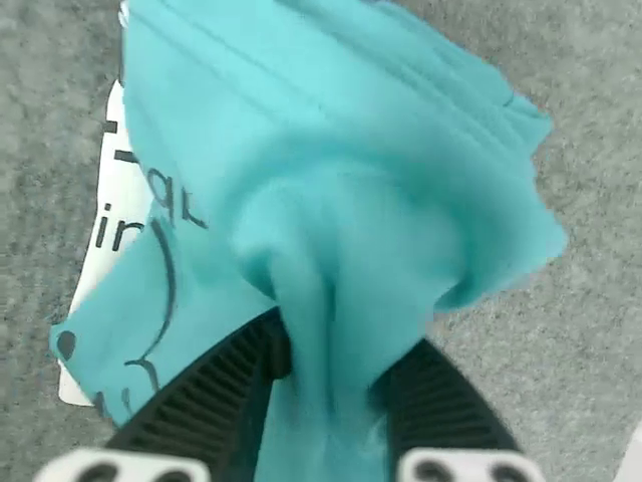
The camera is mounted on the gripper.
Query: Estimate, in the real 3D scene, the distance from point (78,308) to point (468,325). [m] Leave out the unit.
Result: 0.214
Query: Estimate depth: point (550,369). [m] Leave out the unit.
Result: 0.311
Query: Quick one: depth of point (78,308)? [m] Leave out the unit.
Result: 0.166
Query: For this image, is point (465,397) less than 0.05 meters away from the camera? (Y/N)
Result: N.
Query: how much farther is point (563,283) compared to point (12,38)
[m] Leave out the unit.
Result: 0.118
